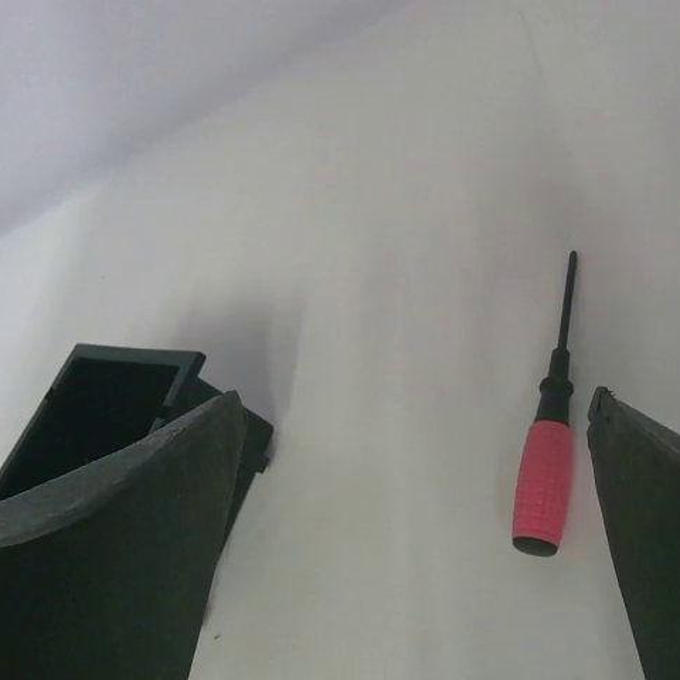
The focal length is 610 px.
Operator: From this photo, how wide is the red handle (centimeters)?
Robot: Looks like 2.1 centimetres.
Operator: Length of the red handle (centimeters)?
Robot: Around 5.4 centimetres long.
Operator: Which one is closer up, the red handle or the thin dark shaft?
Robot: The red handle is closer.
